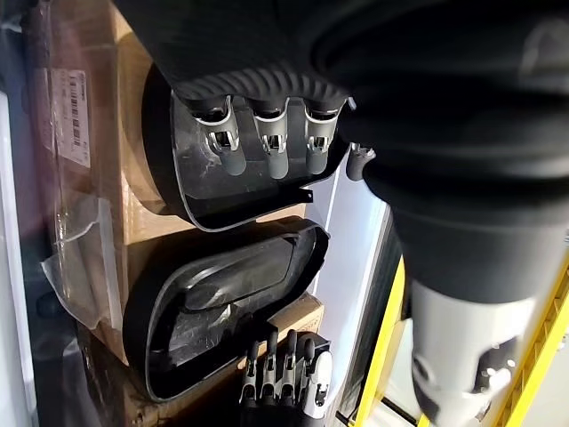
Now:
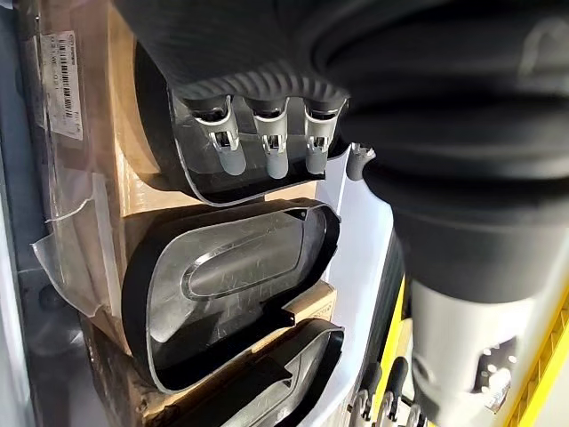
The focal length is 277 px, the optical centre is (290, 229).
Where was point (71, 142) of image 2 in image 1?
[78, 168]
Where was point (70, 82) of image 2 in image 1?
[80, 115]
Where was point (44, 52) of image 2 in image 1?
[54, 83]
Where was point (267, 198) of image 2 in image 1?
[258, 221]
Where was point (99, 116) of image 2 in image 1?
[107, 149]
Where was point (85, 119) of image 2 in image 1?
[93, 150]
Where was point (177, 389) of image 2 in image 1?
[167, 397]
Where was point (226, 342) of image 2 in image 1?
[217, 352]
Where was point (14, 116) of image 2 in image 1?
[20, 134]
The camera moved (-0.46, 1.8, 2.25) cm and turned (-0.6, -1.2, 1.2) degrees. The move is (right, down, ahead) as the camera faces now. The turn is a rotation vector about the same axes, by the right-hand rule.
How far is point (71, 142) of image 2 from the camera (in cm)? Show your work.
In image 1: (78, 168)
Lens distortion: small
Corrected for the turn = (78, 168) rotated by (0.6, 1.2, -1.2) degrees = (85, 170)
Disparity in y = 170 - 142 = 28 px
Pixels from centre = 170 - 229 = -59 px
Depth = (focal length · move down - pixels from centre · move ahead) / disparity = (277 · 1.8 - (-59) · 2.25) / 28 = (498.6 - (-132.75)) / 28 = 631.35 / 28 = 22.5 cm
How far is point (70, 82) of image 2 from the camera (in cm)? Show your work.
In image 1: (80, 115)
Lens distortion: small
Corrected for the turn = (80, 115) rotated by (0.6, 1.2, -1.2) degrees = (86, 118)
Disparity in y = 118 - 82 = 36 px
Pixels from centre = 118 - 229 = -111 px
Depth = (focal length · move down - pixels from centre · move ahead) / disparity = (277 · 1.8 - (-111) · 2.25) / 36 = (498.6 - (-249.75)) / 36 = 748.35 / 36 = 20.8 cm
